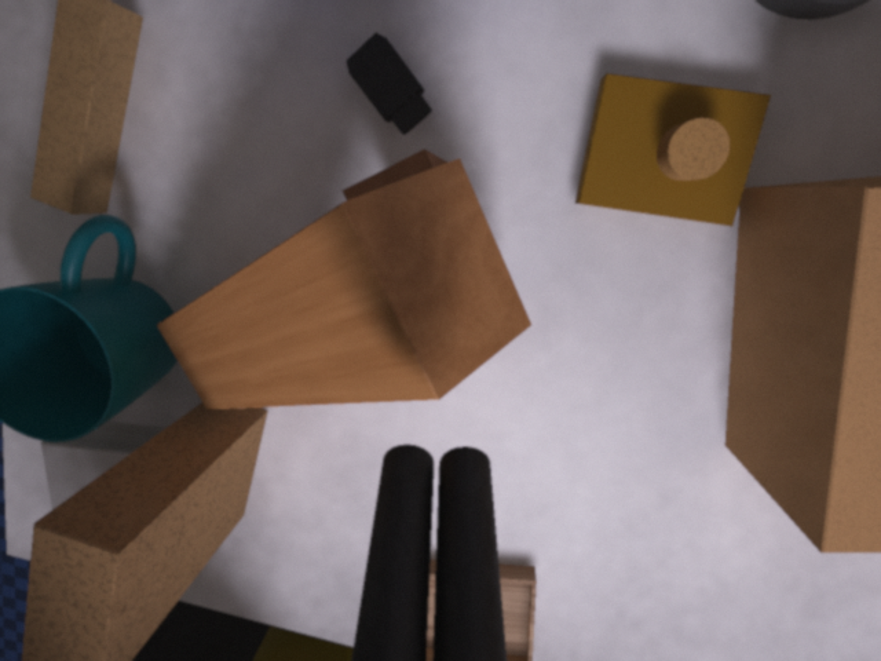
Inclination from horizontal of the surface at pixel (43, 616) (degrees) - 0°
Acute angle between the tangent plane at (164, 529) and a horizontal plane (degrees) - 90°
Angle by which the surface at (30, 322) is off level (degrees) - 84°
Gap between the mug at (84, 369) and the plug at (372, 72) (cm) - 15.6 centimetres
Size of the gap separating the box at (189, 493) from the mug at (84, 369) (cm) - 2.6 centimetres
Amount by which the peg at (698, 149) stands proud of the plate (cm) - 2.0 centimetres
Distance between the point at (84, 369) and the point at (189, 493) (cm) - 15.2 centimetres
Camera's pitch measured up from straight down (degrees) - 16°
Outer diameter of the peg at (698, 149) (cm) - 2.9 centimetres
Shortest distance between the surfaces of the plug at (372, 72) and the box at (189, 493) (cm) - 20.5 centimetres
